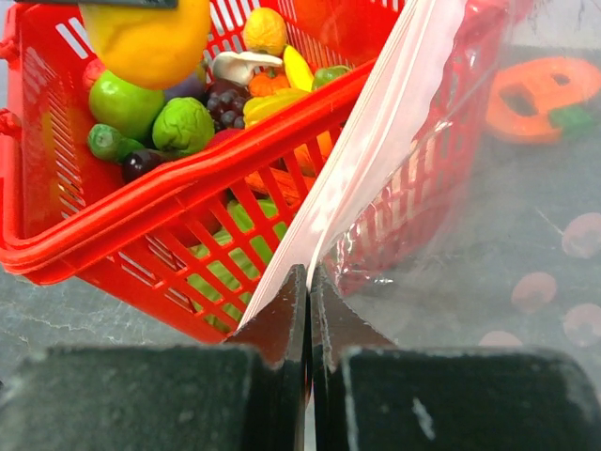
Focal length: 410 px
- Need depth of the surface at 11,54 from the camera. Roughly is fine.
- 37 cm
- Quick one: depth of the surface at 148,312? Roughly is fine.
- 25 cm
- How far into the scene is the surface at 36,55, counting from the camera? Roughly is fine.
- 43 cm
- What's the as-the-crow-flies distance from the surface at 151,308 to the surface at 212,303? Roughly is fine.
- 4 cm
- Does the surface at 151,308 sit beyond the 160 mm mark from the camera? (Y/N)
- Y
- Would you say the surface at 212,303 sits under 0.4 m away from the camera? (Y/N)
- Y
